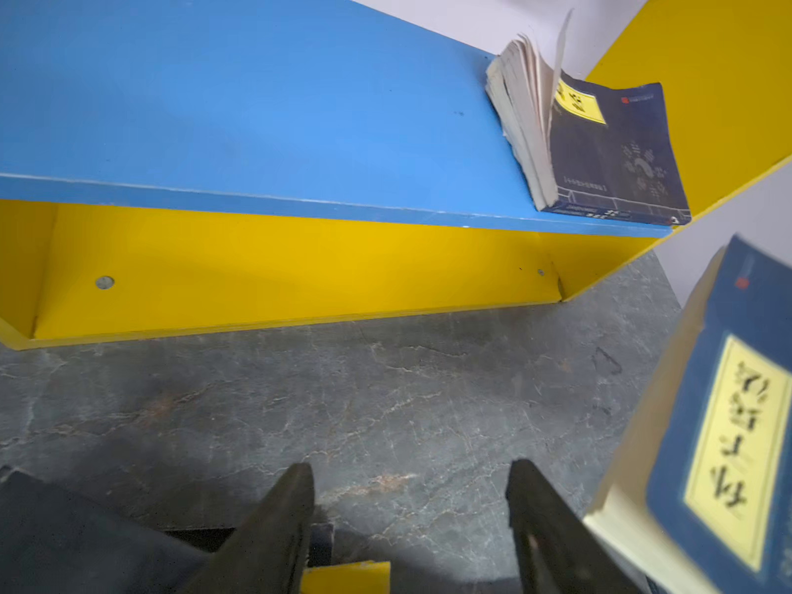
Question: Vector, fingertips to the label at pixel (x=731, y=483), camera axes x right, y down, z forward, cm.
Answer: (11.5, 1.2, 2.3)

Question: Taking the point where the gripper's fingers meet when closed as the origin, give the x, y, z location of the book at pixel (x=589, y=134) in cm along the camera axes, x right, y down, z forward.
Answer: (15.2, -17.2, 18.2)

